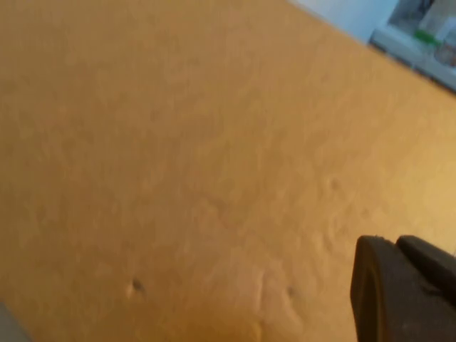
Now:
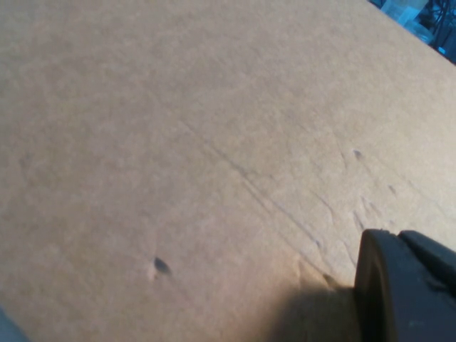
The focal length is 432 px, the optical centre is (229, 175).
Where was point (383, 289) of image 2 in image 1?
on the gripper
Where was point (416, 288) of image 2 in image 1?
on the gripper
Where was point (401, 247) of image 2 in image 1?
on the gripper
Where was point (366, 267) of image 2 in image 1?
on the gripper
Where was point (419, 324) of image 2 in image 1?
on the gripper
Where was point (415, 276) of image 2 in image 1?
on the gripper
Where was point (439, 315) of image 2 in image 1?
on the gripper
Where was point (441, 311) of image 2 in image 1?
on the gripper
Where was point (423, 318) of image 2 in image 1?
on the gripper
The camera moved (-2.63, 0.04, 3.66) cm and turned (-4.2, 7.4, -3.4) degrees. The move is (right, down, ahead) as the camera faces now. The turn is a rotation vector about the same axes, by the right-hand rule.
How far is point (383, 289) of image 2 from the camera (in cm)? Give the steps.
In image 1: it moves with the camera, so can't triangulate
Depth by eye ~ 8.9 cm
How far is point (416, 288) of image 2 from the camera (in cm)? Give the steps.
In image 1: it moves with the camera, so can't triangulate
Depth by eye ~ 8.7 cm
